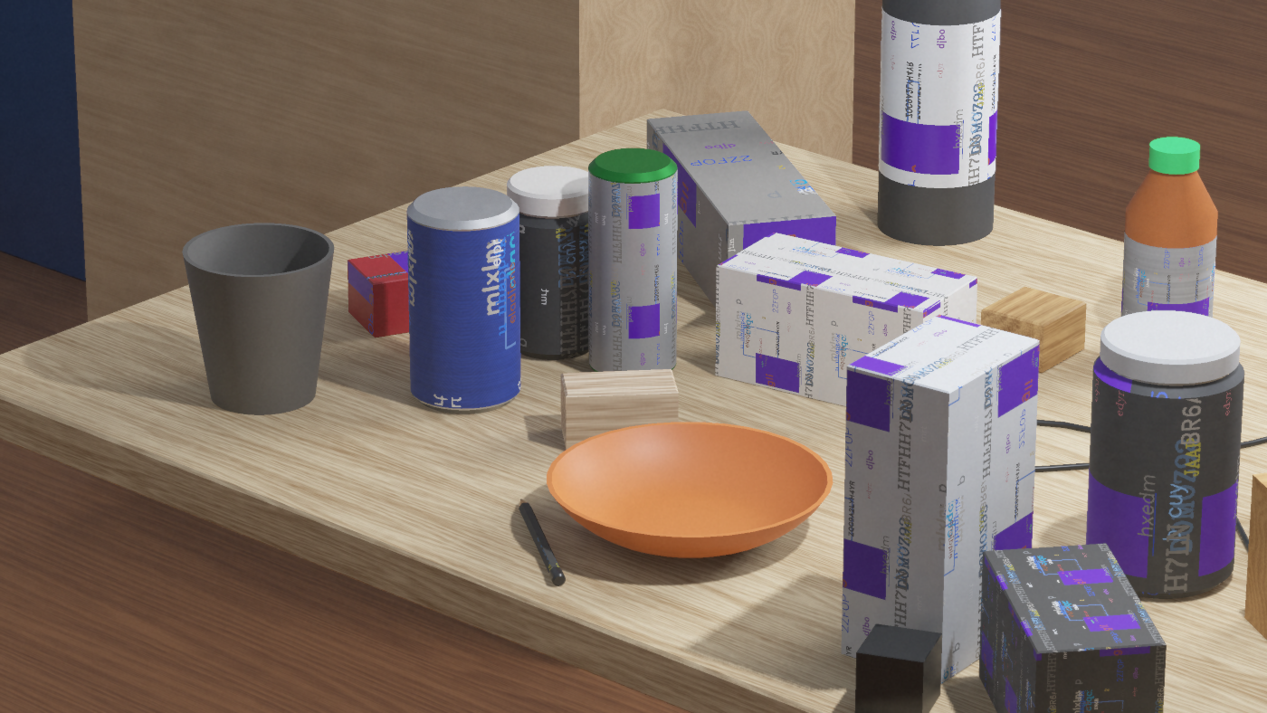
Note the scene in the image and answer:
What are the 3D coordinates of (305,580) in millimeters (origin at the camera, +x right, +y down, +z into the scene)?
(-282, 192, 3906)

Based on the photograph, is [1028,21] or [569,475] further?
[1028,21]

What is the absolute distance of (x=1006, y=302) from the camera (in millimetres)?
2773

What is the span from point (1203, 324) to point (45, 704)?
1494 millimetres

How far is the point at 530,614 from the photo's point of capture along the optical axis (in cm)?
245.7

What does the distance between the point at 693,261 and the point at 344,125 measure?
2.984 feet

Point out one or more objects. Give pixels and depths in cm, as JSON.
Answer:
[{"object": "block", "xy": [615, 402], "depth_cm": 263.4}]

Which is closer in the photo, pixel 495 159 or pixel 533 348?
pixel 533 348

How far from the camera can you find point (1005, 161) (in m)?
4.890

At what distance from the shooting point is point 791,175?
2.879 m

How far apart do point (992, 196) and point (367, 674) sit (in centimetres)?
96.5

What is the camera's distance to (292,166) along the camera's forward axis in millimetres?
3807

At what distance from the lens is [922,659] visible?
2.308m

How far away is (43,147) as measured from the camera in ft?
14.880

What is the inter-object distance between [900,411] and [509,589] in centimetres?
27.0

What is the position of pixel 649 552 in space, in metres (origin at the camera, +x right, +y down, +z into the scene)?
(0.009, 0.107, 2.484)

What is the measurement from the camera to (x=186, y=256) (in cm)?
267.5

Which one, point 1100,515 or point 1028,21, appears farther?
point 1028,21
